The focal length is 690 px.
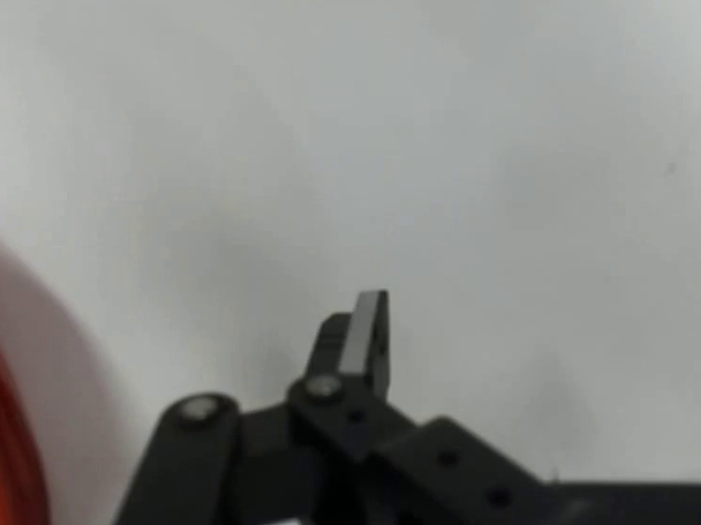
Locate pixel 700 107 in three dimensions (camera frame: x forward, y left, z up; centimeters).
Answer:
(18.3, -9.8, 4.4)

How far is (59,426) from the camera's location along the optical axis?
0.213 metres

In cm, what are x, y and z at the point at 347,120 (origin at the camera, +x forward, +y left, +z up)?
(18.4, 0.0, 3.8)

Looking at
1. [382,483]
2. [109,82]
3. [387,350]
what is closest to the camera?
[382,483]

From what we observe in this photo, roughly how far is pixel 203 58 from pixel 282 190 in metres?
0.039

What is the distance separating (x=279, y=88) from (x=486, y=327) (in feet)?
0.295

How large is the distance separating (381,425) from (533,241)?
105 mm

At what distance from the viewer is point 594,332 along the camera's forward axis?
20.4cm

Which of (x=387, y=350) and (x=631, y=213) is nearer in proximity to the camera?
(x=387, y=350)

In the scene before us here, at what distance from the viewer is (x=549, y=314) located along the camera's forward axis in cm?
20.2

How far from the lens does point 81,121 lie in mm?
185

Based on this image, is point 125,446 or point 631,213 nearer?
point 631,213

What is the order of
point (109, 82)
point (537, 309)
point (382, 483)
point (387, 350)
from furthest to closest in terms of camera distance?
point (537, 309) > point (109, 82) > point (387, 350) > point (382, 483)

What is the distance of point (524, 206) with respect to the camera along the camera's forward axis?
19.2cm

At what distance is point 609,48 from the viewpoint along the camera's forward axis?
17.8 centimetres

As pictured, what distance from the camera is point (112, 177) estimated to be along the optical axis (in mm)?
190

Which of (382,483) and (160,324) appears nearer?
(382,483)

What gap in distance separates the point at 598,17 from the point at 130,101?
12.3cm

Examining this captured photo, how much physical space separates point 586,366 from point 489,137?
3.10 inches

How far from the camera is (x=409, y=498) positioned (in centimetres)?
9.0

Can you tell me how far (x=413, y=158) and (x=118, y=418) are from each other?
0.114 m

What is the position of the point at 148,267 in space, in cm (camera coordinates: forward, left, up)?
(19.8, 5.4, -0.1)

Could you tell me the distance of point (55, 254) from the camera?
19.6 centimetres
